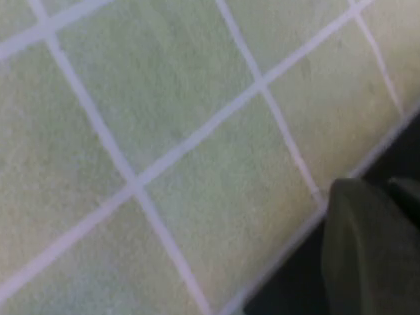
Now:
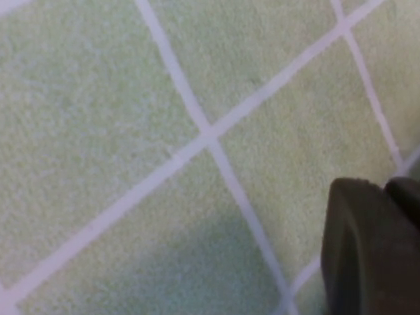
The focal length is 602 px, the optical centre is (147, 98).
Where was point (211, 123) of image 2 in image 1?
[137, 174]
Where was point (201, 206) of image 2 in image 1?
[129, 249]
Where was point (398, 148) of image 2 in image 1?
[318, 188]
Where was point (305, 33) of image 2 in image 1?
[223, 92]
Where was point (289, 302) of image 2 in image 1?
out of view
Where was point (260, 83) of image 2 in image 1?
[182, 137]
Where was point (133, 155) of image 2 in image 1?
[63, 206]
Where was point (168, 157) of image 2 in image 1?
[97, 206]
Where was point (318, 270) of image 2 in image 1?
[243, 301]
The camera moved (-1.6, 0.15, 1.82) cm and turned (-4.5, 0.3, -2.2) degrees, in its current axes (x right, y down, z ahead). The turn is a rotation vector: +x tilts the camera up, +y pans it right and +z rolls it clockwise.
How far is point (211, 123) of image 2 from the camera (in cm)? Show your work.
In image 1: (137, 174)
Lens distortion: small
Without the rotation = (137, 174) rotated by (4.5, -0.3, 2.2) degrees = (132, 126)
Disparity in x = 132 - 211 = -79 px
Pixels from centre = 132 - 147 = -15 px
Depth = (focal length · move right - pixels from centre · move ahead) / disparity = (602 · (-1.6) - (-15) · 1.82) / (-79) = (-963.2 - (-27.3)) / (-79) = -935.9 / (-79) = 11.8 cm
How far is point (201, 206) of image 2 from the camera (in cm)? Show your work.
In image 1: (129, 249)
Lens distortion: small
Without the rotation = (129, 249) rotated by (4.5, -0.3, 2.2) degrees = (121, 199)
Disparity in x = 121 - 201 = -80 px
Pixels from centre = 121 - 147 = -26 px
Depth = (focal length · move right - pixels from centre · move ahead) / disparity = (602 · (-1.6) - (-26) · 1.82) / (-80) = (-963.2 - (-47.32)) / (-80) = -915.88 / (-80) = 11.4 cm
